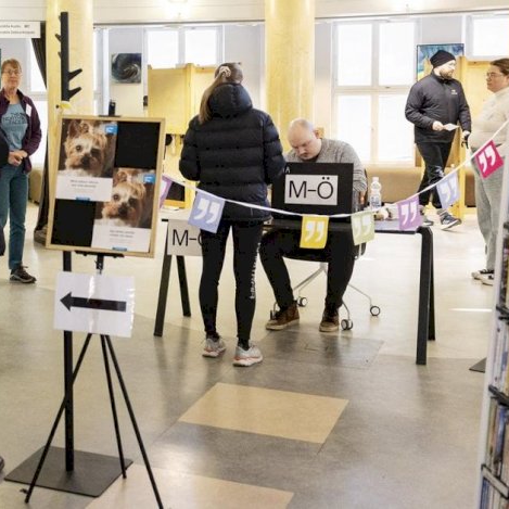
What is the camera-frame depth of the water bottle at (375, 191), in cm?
635.9
